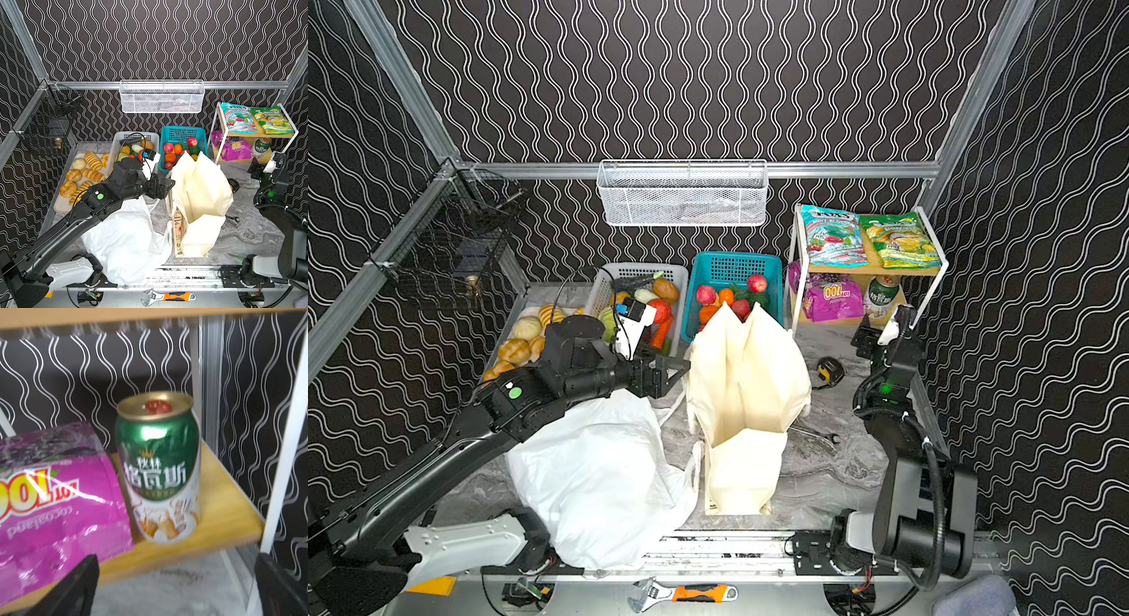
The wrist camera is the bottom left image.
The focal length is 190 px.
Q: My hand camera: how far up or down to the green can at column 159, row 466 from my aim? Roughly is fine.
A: 3cm up
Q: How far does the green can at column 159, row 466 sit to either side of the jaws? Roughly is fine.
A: 1cm left
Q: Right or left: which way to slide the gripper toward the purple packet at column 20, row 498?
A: left
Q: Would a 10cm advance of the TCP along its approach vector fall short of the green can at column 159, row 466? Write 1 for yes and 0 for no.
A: 0
